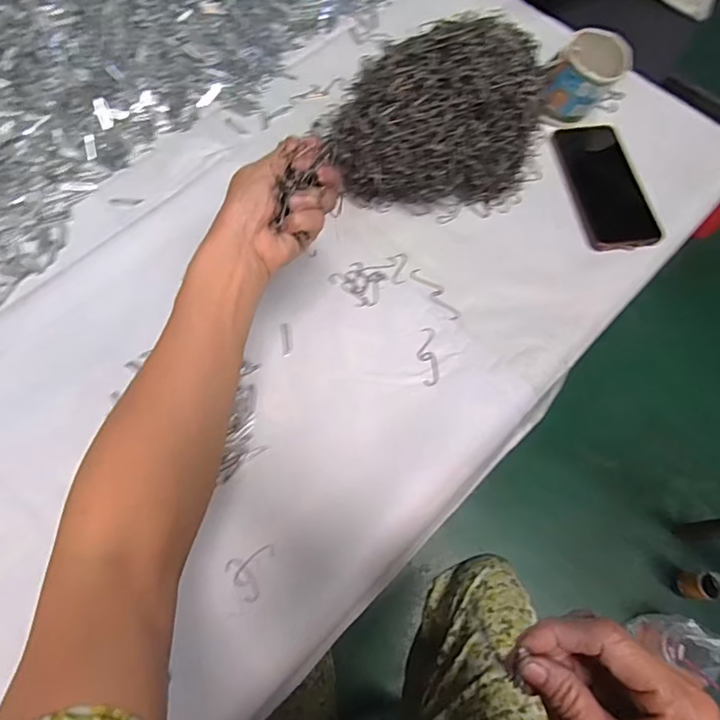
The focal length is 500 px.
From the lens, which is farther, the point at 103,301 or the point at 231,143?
the point at 231,143

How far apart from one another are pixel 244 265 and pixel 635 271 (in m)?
0.408

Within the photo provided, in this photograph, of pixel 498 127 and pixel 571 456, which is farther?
pixel 571 456

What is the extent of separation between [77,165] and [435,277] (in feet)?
1.358

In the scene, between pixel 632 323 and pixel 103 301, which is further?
pixel 632 323

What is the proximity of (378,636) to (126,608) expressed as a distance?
3.458 ft

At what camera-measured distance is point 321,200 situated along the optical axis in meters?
0.380

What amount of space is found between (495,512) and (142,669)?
113.0 centimetres

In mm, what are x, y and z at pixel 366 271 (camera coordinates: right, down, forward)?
(7, -92, 524)

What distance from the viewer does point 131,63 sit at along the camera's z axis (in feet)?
1.937

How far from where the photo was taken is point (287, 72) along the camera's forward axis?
0.628 meters

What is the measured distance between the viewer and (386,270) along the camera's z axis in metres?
0.525

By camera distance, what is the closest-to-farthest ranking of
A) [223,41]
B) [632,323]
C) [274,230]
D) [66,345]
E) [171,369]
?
[171,369], [274,230], [66,345], [223,41], [632,323]

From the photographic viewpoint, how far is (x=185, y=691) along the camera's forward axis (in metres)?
0.369

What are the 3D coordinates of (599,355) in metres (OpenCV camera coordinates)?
(0.720, -0.013, 1.519)

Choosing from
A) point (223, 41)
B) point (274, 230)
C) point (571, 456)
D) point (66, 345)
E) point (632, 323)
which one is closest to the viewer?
point (274, 230)

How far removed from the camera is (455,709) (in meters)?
0.537

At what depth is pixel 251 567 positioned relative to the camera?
1.344 feet

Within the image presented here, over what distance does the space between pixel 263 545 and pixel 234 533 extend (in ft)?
0.086

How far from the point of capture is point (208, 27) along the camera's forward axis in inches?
24.51

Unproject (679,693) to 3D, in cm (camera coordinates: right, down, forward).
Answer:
(13.9, 14.5, 21.9)

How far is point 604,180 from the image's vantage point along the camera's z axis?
571mm

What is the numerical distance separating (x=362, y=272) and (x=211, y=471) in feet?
0.916
